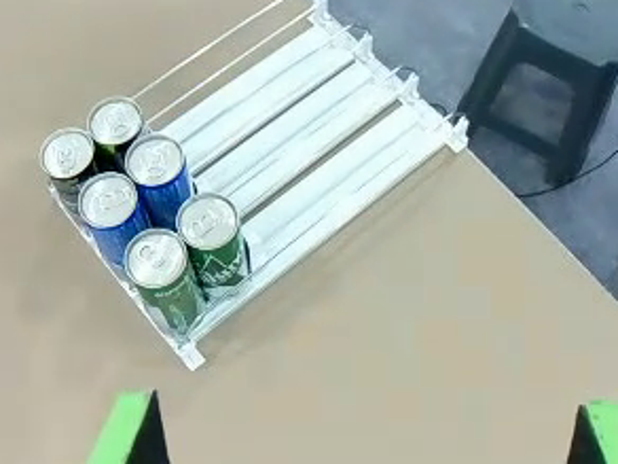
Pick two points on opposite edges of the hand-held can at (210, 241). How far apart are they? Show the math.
Physical size: about 4.3 cm
Opposite edges: (189, 249), (239, 232)
Size in pixels = sqrt((239 - 189)^2 + (249 - 232)^2) = 53 px
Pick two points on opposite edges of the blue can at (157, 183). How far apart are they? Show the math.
Physical size: about 4.3 cm
Opposite edges: (141, 191), (187, 169)
Size in pixels = sqrt((187 - 141)^2 + (191 - 169)^2) = 51 px
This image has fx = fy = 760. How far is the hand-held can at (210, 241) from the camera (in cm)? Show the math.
Distance = focal length * physical size / size in pixels = 760 * 4.3 / 53 = 61.7 cm
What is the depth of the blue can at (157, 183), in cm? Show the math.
Distance = focal length * physical size / size in pixels = 760 * 4.3 / 51 = 64.1 cm
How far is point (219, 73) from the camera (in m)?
0.85
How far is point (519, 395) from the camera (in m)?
0.70
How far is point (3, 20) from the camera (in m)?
0.88
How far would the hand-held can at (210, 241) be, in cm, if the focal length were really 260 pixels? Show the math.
Distance = focal length * physical size / size in pixels = 260 * 4.3 / 53 = 21.1 cm
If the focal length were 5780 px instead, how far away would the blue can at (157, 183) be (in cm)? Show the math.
Distance = focal length * physical size / size in pixels = 5780 * 4.3 / 51 = 487.3 cm
